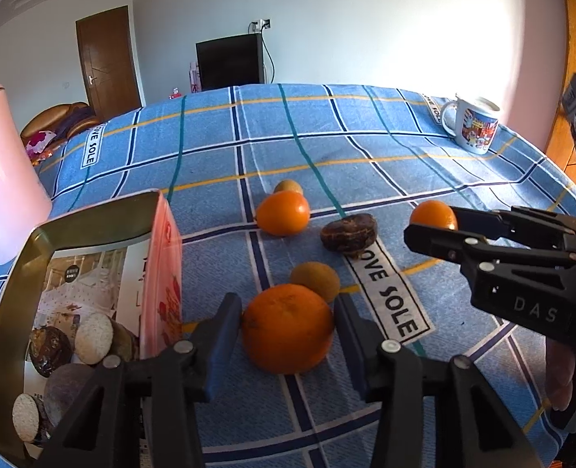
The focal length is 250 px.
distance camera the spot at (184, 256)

179 millimeters.

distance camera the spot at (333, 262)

173 millimeters.

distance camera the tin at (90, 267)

163 millimeters.

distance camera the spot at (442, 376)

61 millimeters.

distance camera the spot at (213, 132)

311 millimeters.

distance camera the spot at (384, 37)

869 millimeters.

